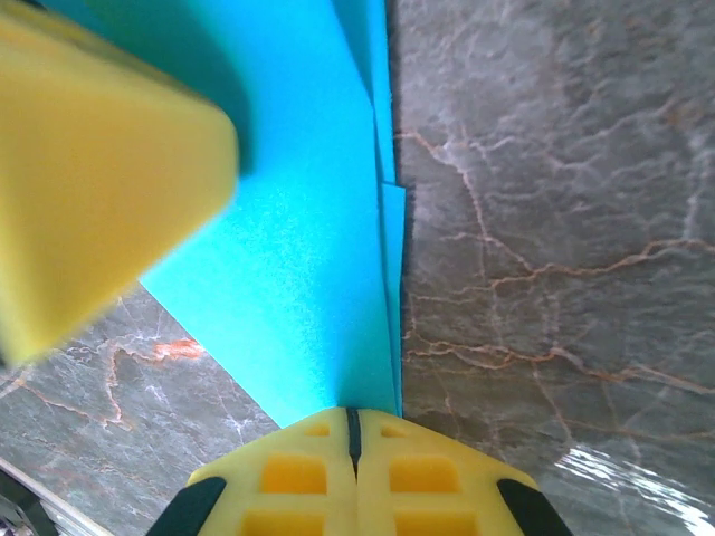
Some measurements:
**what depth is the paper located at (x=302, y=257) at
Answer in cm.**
It's roughly 7.4 centimetres from the lens.

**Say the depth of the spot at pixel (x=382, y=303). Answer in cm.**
Around 7.2 centimetres.

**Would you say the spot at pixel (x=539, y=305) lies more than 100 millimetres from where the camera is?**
no

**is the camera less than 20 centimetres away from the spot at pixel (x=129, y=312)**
yes

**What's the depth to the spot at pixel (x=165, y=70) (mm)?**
Looks like 69 millimetres.

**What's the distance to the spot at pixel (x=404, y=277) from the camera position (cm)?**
The camera is 7.0 centimetres from the spot at pixel (x=404, y=277).

